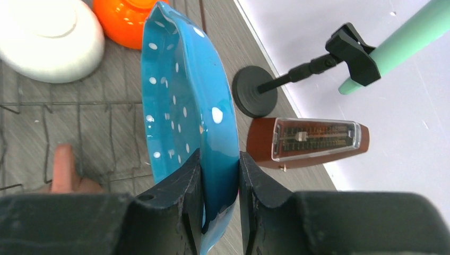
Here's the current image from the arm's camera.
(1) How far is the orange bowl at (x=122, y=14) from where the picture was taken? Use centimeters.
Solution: 29.7
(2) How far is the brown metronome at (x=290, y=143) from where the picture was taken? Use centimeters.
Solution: 39.1
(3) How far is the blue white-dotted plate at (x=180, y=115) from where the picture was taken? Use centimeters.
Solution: 21.7
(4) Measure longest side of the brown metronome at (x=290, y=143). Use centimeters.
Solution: 20.5
